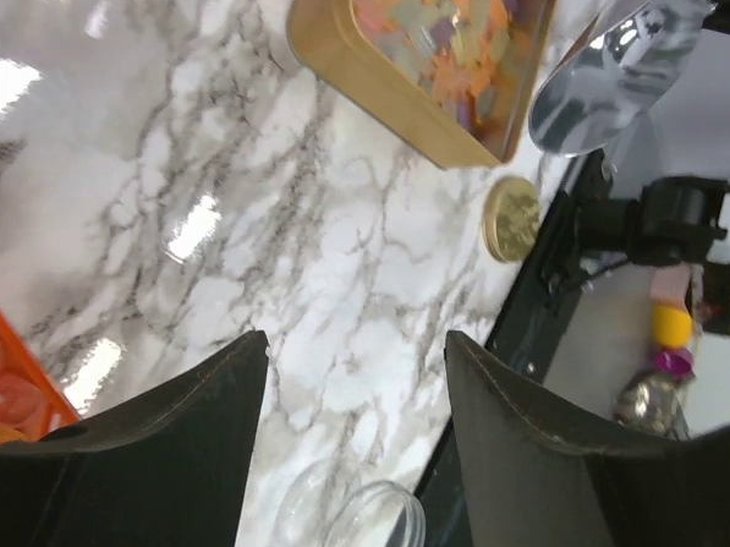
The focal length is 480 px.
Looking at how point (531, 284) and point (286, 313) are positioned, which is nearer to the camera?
point (286, 313)

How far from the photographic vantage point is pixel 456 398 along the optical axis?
128 millimetres

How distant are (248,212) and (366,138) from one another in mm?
105

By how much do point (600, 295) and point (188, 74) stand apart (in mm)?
587

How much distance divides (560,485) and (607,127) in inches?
8.69

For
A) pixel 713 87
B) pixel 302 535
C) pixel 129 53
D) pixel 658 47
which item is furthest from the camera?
pixel 713 87

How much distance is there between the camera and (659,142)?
73.6 centimetres

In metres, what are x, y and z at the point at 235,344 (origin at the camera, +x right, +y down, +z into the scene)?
(-0.035, 0.019, 0.128)

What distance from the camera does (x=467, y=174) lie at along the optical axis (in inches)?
16.53

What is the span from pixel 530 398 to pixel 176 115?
0.23 m

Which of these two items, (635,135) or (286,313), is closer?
(286,313)

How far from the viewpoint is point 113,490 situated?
0.204 ft

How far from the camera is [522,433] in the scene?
7.2 centimetres

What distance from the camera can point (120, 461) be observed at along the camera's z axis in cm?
6.4

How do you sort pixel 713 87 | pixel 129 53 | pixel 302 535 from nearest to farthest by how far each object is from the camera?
1. pixel 129 53
2. pixel 302 535
3. pixel 713 87

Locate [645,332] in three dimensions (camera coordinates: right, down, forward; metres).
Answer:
(0.473, 0.099, 0.790)

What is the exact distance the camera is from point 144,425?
0.08 metres

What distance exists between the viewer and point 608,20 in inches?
7.98

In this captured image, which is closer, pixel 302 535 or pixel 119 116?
pixel 119 116

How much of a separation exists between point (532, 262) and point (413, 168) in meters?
0.21

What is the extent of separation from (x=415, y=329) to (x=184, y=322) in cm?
19.4

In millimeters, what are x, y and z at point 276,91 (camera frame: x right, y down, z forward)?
(-52, -108, 286)

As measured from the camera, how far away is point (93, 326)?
233mm
